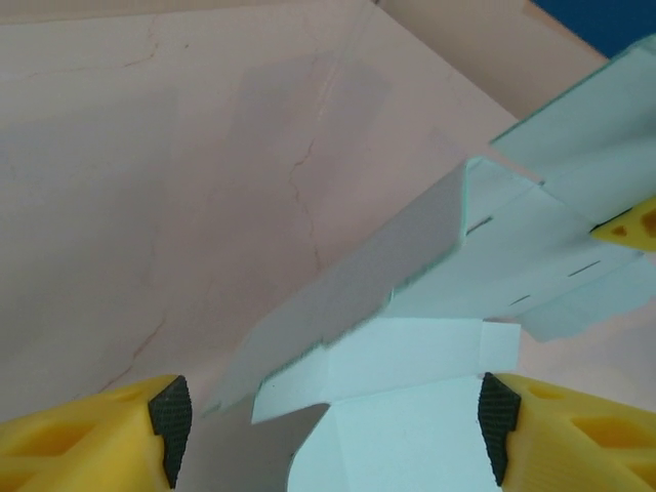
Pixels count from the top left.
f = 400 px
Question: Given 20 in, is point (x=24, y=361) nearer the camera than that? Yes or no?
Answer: yes

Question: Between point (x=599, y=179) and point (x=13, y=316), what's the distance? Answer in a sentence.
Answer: My estimate is 10.7 in.

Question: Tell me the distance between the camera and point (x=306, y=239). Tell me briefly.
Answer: Close to 12.4 in.

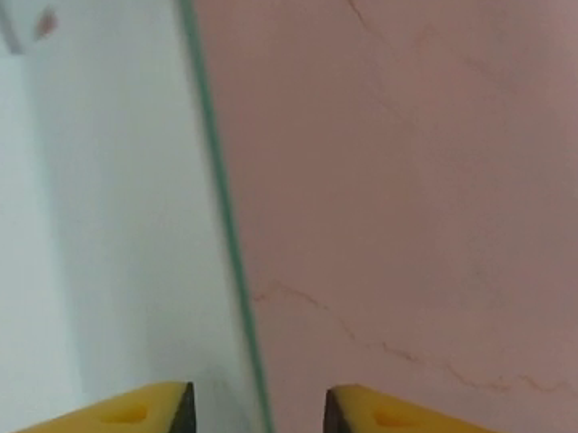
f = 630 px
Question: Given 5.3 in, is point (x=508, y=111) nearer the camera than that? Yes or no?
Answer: no

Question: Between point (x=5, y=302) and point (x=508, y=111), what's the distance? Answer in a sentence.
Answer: My estimate is 7.8 in.

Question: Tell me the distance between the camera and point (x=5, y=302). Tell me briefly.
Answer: Close to 7.1 in.

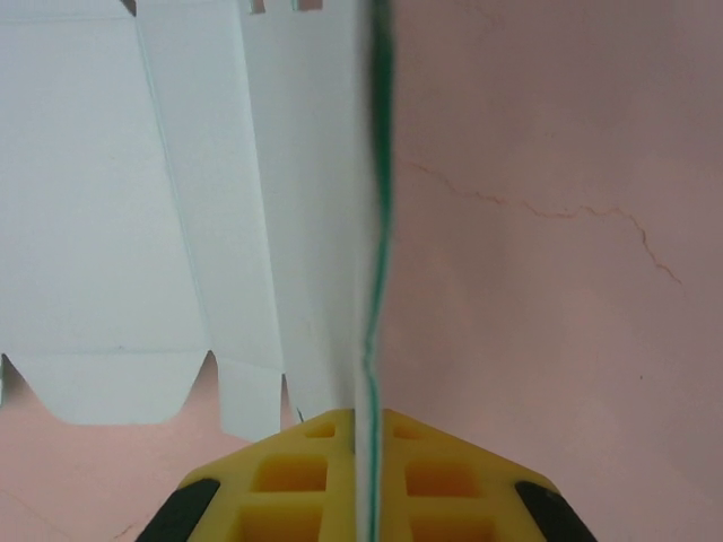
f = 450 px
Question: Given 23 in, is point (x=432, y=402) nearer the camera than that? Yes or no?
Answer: yes

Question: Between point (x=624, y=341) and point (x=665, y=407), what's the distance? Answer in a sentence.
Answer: My estimate is 2.7 in.

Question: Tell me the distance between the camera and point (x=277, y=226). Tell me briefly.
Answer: Close to 8.7 in.

